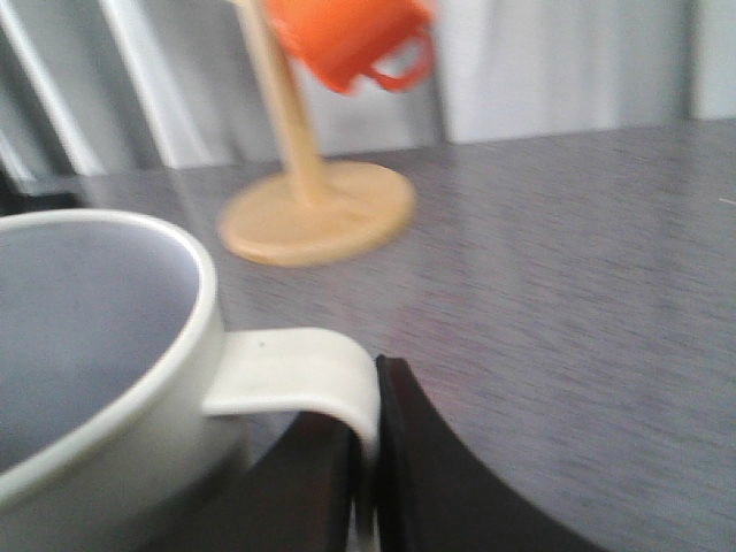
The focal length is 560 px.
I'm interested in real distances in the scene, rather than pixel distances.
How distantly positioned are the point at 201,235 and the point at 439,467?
1.191ft

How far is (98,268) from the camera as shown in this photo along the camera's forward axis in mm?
114

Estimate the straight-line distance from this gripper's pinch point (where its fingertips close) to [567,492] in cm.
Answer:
10.3

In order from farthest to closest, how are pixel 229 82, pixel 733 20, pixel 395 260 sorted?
pixel 229 82 → pixel 733 20 → pixel 395 260

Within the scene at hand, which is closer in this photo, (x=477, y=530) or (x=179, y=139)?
(x=477, y=530)

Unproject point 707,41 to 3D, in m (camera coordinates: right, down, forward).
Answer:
(0.241, -0.155, 0.400)

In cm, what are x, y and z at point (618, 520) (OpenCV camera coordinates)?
(7.8, 7.9, 17.5)

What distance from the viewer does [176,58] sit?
19.13 inches

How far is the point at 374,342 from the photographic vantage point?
0.881 ft

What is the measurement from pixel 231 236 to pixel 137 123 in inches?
10.19

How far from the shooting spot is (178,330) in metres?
0.112

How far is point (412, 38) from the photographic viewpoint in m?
0.310

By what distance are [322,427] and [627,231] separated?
276 mm

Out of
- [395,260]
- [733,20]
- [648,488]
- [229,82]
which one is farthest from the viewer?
[229,82]

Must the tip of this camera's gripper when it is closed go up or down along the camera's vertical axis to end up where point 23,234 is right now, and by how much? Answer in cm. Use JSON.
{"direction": "up", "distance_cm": 3.7}

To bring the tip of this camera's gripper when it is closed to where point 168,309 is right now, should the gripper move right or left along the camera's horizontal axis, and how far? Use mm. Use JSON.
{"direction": "left", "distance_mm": 42}

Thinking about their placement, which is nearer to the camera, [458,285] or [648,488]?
[648,488]

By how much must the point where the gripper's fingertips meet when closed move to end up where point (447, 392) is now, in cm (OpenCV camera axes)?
(3.1, 2.1, 11.6)

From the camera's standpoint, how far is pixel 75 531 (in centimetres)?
7.0

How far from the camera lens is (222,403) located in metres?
0.082

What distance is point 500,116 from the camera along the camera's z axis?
1.473ft

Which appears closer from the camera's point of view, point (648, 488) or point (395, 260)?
point (648, 488)

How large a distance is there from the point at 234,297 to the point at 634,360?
0.207 metres

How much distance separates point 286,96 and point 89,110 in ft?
0.956

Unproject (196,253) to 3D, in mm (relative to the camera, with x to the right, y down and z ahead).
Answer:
(-29, -2, 99)

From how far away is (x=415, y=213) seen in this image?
1.230ft

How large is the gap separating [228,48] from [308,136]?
0.183 metres
